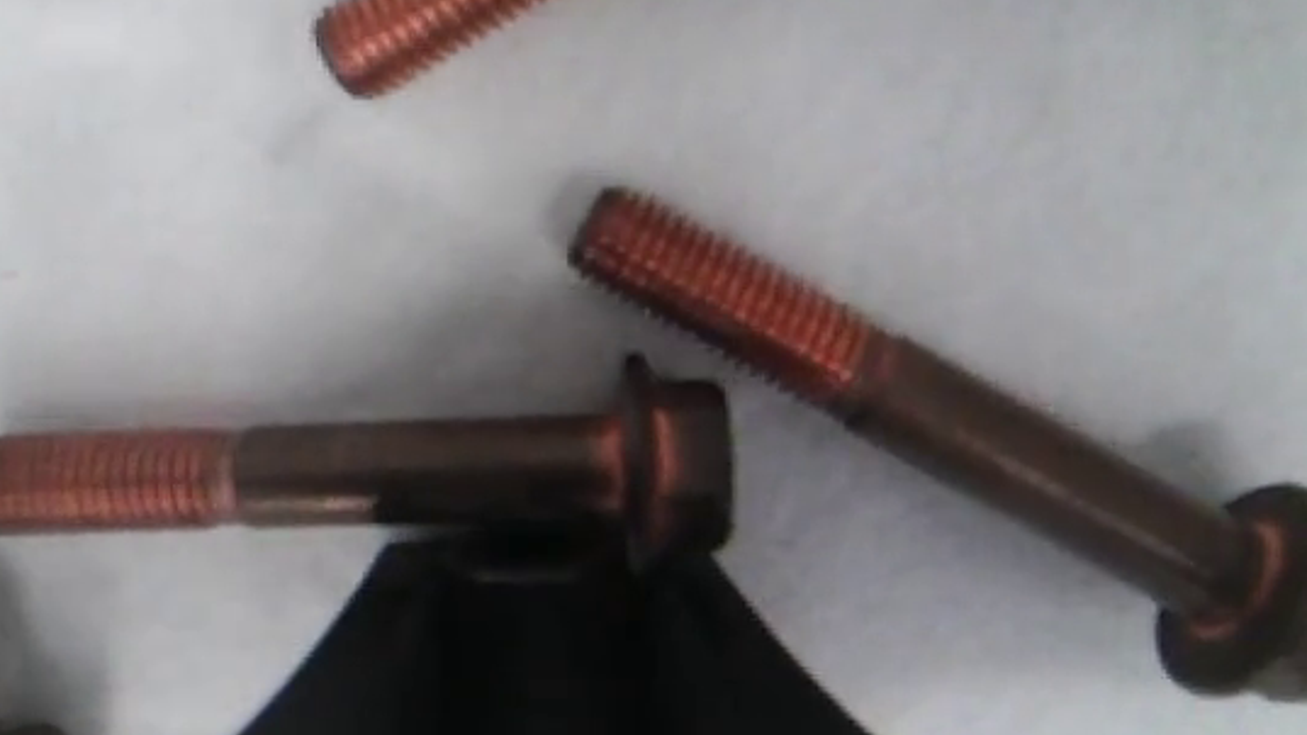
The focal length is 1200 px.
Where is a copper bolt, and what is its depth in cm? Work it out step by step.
Position in the image: (643, 466)
Edges: (46, 435), (729, 460)
Size in the image = √((729 − 46)² + (460 − 435)²) = 683 px
Actual size ≈ 6.3 cm
Distance = focal length × actual size / size in the image = 1200 × 6.3 / 683 = 11.1 cm
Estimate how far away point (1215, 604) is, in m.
0.10
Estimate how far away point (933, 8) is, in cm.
10.5
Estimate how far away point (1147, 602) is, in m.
0.12
